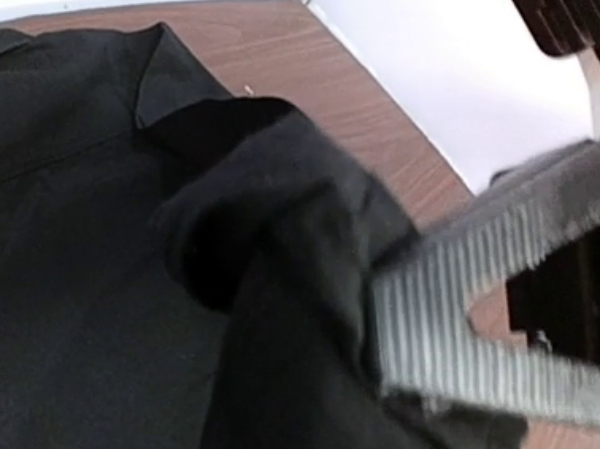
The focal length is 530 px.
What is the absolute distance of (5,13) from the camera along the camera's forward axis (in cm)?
37.0

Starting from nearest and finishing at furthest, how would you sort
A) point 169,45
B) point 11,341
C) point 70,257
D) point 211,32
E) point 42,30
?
point 11,341, point 70,257, point 42,30, point 169,45, point 211,32

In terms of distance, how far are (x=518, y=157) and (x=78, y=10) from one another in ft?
1.662

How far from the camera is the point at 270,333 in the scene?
0.230 feet

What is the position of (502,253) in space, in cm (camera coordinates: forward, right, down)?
(7.5, 3.0, 0.4)

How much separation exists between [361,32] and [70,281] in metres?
0.552

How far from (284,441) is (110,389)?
0.686 feet

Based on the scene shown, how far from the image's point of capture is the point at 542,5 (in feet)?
0.390

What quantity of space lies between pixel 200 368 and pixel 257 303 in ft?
0.754

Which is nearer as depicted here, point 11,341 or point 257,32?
point 11,341

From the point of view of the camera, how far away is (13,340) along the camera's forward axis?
23.3cm

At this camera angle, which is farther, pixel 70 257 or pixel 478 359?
pixel 70 257

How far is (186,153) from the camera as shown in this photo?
1.190ft

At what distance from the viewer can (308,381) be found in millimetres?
68

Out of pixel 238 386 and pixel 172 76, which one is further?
pixel 172 76

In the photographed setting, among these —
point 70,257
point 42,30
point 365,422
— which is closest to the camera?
point 365,422

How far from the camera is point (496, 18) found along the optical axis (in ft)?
1.905

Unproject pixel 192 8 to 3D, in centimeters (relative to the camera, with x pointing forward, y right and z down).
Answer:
(50.2, -10.5, -21.8)

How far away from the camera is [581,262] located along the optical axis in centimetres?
10.2

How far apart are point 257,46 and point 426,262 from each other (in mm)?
489

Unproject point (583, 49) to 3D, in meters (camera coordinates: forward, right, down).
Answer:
(0.115, 0.069, -0.044)

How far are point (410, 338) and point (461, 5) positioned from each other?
2.061 feet

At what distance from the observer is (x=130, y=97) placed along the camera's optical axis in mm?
369
